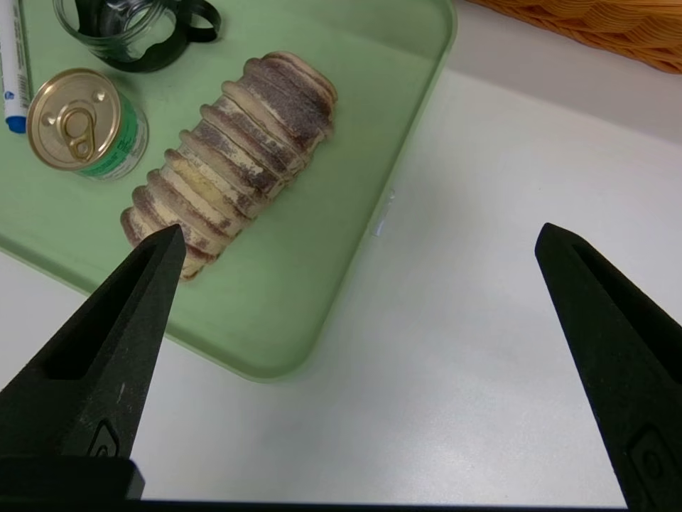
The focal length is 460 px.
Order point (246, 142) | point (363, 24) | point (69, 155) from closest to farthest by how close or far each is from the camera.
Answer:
point (246, 142), point (69, 155), point (363, 24)

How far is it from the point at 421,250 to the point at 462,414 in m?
0.098

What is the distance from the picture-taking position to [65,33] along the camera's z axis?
32.8 cm

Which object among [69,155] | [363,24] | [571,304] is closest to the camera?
[571,304]

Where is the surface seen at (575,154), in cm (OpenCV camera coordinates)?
(13.8, -6.0, 27.8)

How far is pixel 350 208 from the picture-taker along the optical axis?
0.288 meters

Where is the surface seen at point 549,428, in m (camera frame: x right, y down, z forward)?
(0.116, 0.096, 0.261)

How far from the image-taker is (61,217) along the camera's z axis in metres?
0.311

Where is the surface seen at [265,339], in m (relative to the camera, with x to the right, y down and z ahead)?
(-0.047, 0.052, 0.284)

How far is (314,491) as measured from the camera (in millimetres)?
271

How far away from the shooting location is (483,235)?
0.279 meters

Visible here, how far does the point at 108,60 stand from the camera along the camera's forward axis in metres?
0.291

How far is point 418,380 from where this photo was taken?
0.272m

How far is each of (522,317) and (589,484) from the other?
0.095m

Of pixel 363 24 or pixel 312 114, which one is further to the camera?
pixel 363 24

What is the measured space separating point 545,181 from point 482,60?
8.6 cm

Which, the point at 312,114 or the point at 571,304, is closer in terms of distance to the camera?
the point at 571,304

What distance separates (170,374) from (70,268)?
103 millimetres

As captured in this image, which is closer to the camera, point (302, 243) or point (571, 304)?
point (571, 304)

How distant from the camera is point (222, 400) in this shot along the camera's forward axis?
0.931 feet

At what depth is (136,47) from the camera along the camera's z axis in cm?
27.8

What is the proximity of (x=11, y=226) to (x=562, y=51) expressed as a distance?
385 mm

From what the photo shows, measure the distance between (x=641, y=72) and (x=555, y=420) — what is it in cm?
21.0
